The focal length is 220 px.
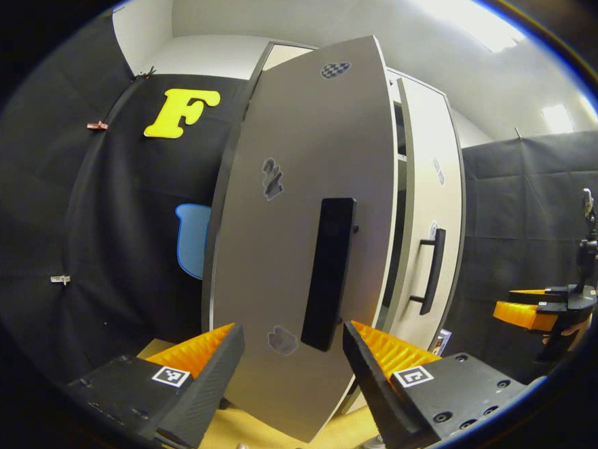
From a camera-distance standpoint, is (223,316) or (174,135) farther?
(174,135)

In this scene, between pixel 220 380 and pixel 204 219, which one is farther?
pixel 204 219

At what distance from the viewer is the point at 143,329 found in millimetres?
687

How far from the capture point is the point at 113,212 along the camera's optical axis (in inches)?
25.28

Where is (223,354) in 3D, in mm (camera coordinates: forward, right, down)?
(98, -42, 84)

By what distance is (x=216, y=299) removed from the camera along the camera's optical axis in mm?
349

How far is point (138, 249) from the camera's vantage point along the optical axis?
2.305ft

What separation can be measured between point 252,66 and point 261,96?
92.6cm

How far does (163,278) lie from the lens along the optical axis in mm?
755

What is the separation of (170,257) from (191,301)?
9.42 inches

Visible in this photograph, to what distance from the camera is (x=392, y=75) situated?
41.8cm

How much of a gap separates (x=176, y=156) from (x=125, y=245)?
471 millimetres

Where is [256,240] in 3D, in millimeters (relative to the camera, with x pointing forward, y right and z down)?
(294, -59, 26)

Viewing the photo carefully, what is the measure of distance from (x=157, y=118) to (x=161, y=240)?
0.61m

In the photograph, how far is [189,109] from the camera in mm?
763

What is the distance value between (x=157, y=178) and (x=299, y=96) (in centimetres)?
73.2

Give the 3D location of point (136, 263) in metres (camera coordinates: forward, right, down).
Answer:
(0.698, -0.667, 0.183)

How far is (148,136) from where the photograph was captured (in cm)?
69.1

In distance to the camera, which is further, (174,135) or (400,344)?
(174,135)

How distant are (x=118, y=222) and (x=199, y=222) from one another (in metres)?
0.36

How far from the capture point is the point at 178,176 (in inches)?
30.37

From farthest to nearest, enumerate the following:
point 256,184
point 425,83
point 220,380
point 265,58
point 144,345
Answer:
1. point 144,345
2. point 425,83
3. point 265,58
4. point 256,184
5. point 220,380

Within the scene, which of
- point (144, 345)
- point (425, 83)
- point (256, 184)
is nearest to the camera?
point (256, 184)
